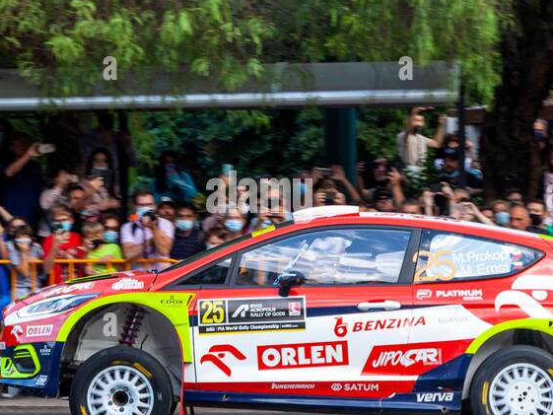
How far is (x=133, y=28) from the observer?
698 inches

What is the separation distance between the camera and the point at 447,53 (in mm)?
17243

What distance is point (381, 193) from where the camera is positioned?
18.5m

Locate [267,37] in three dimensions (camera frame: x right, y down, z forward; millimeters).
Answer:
(-97, -1845, 18434)

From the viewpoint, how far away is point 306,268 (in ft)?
41.3

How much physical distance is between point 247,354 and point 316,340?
0.52m

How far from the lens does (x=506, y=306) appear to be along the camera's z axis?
12396 millimetres

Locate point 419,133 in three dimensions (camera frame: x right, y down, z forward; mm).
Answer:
(1745, -902, 20668)

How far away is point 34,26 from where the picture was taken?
56.9 ft

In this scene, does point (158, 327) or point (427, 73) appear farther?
point (427, 73)

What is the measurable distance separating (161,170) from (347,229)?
8.19 metres

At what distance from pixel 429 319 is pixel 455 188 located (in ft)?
20.0

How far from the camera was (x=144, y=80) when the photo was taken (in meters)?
17.9

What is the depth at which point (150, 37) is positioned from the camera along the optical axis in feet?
58.0

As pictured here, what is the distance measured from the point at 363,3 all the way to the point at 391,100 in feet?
3.85

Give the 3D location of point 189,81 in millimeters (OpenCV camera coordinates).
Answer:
(-925, -1345, 18040)

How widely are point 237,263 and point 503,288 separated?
78.0 inches

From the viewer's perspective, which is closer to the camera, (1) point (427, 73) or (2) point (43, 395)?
(2) point (43, 395)

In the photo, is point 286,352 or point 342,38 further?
point 342,38

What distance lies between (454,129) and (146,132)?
5.16 meters

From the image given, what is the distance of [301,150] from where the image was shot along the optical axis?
86.3 feet
